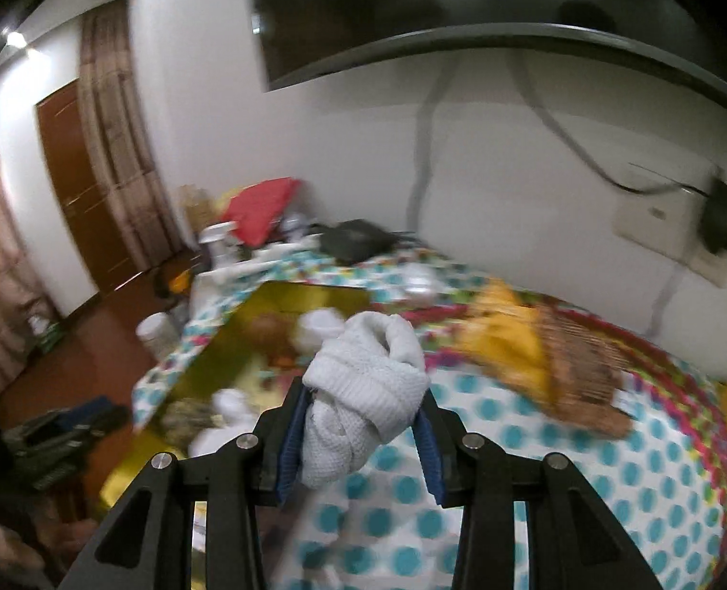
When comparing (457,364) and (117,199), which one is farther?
(117,199)

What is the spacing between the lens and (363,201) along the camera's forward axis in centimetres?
55.3

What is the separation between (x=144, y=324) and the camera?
1.688ft

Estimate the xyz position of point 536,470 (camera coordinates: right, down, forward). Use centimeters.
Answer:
(4.9, 4.9, 6.1)

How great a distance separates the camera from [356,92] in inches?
16.24

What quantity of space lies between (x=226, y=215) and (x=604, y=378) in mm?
776

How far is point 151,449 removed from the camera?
207mm

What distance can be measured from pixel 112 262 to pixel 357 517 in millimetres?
2902

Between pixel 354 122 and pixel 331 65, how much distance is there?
0.155 m

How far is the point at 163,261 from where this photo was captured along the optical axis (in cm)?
229.5

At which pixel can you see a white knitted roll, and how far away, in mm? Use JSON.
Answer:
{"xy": [364, 392], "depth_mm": 94}

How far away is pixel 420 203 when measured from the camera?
0.465 meters

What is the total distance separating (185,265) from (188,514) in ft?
8.019

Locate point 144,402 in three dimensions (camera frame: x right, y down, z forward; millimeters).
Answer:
(-288, 138, 290)

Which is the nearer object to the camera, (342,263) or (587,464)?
(587,464)

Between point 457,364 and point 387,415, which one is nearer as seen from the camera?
point 387,415

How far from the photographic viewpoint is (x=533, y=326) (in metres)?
0.247

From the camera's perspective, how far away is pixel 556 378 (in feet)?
0.660
